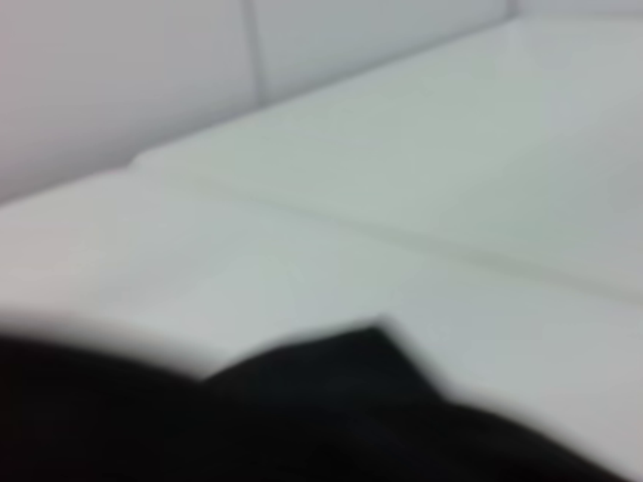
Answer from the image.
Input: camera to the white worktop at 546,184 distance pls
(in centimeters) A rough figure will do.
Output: about 60 cm
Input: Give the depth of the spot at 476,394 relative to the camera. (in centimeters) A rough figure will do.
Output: about 38 cm
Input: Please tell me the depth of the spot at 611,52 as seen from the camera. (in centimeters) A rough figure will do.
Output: about 92 cm
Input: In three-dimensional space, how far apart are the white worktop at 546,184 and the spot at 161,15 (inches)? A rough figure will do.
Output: about 17 in
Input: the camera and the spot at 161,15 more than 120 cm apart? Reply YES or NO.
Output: NO
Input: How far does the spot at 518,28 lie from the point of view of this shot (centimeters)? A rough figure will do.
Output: about 111 cm
